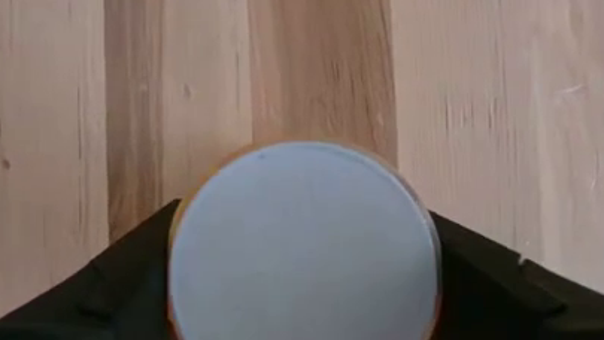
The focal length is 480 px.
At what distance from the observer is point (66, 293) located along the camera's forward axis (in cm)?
6.4

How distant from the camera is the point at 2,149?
13.6 cm

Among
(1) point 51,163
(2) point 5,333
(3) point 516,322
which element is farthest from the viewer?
(1) point 51,163

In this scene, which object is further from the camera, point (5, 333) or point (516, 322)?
point (516, 322)

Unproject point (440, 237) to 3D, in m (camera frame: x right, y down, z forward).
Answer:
(0.024, 0.012, 0.088)

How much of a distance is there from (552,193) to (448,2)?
0.067m

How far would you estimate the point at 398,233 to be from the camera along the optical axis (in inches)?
3.28

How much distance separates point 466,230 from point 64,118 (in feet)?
0.373

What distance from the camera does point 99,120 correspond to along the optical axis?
5.49 inches

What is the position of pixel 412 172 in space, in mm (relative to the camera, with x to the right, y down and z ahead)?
(33, 0, 152)

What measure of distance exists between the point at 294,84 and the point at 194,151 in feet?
0.120

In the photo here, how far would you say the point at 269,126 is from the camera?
0.479 ft

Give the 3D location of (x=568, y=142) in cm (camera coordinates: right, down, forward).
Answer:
(8.2, -0.9, 15.8)

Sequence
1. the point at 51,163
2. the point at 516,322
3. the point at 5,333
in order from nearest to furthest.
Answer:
the point at 5,333 → the point at 516,322 → the point at 51,163

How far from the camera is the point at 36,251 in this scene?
0.138 m

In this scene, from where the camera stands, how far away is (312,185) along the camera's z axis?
81 millimetres

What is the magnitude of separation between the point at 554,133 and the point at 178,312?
0.130 metres

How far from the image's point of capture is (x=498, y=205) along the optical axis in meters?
0.156

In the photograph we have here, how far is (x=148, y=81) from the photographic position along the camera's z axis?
141 mm

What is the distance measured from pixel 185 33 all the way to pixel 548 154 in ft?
0.387

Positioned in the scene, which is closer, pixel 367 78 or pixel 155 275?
pixel 155 275

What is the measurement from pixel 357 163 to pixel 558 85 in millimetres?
106

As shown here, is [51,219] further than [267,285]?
Yes
